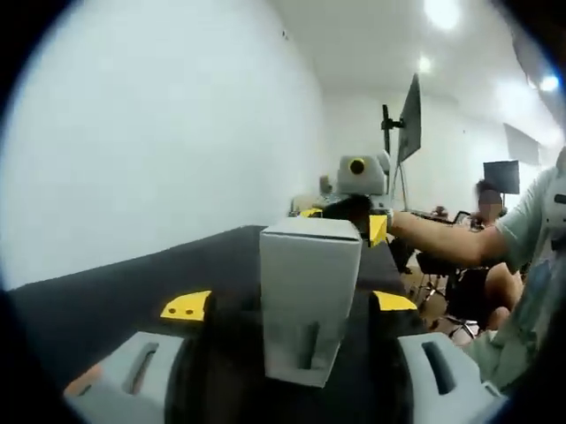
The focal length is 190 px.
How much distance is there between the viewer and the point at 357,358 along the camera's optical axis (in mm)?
172

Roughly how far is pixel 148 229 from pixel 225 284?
0.324 m

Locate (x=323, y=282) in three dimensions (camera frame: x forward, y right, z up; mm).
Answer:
(116, 24, -47)

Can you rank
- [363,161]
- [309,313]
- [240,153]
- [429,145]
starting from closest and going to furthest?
[309,313] → [363,161] → [240,153] → [429,145]

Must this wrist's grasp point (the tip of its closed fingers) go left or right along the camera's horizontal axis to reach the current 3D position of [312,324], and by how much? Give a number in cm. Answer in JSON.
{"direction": "right", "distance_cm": 2.2}

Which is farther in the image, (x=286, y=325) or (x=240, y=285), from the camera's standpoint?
(x=240, y=285)

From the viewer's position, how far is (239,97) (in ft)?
2.565

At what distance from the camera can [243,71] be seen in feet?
2.496

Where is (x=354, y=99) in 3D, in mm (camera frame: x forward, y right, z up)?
(2181, 951, 1598)

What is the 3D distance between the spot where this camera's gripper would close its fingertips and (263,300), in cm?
2.3

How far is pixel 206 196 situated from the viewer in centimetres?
69.0

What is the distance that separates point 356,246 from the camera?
0.354 feet

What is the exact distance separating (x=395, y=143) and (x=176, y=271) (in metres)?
2.637

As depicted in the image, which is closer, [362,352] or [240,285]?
[362,352]

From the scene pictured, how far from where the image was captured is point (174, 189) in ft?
1.781

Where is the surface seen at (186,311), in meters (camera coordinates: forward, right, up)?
(0.071, -0.049, -0.048)

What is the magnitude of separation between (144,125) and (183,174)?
0.230 m

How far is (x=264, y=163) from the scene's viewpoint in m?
1.087

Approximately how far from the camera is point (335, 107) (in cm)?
230.8

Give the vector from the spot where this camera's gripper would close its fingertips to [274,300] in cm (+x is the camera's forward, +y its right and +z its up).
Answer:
(0.3, -0.7, -1.6)

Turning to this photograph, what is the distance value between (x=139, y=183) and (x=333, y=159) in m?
2.376

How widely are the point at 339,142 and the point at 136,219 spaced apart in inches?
97.61

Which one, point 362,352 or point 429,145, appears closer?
point 362,352

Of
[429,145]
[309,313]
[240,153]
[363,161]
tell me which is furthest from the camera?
[429,145]

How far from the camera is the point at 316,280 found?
117 mm

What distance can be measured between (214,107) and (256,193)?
0.519m

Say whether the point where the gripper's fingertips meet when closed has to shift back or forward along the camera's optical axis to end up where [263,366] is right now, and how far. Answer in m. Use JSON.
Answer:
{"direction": "forward", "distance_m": 0.042}
